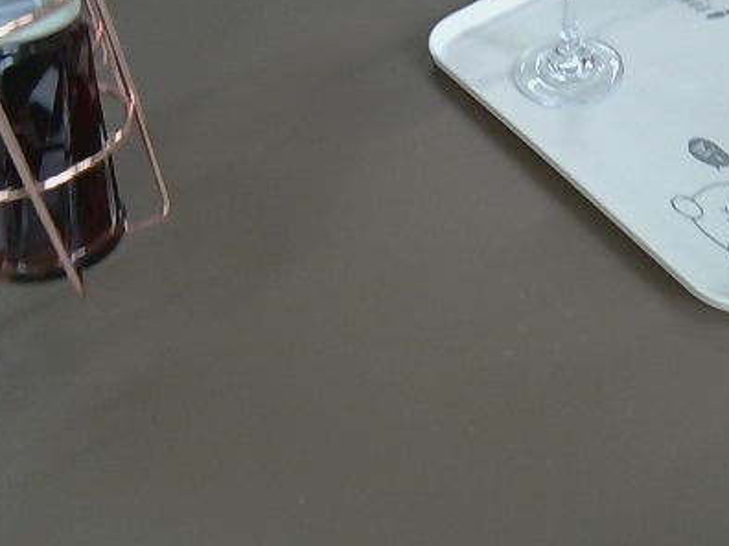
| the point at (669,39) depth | 54 cm |
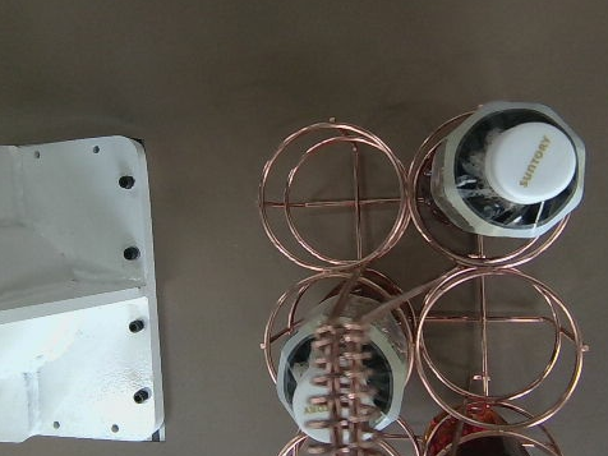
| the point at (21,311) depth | 39 cm |
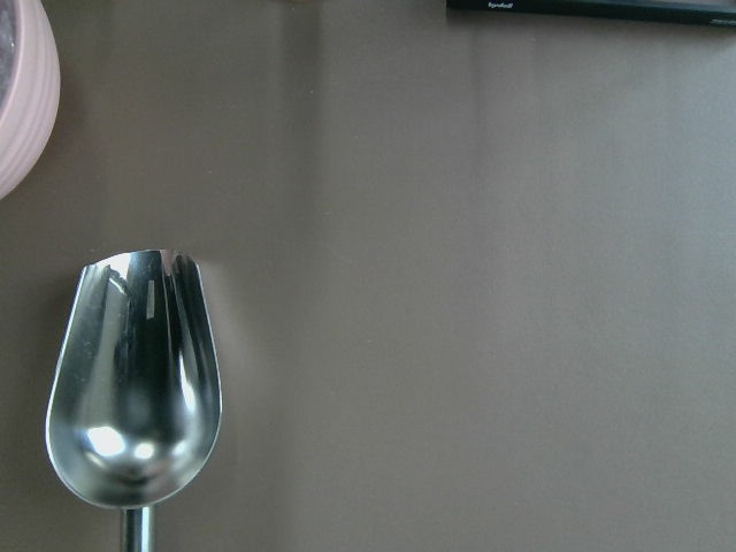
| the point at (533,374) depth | 34 cm |
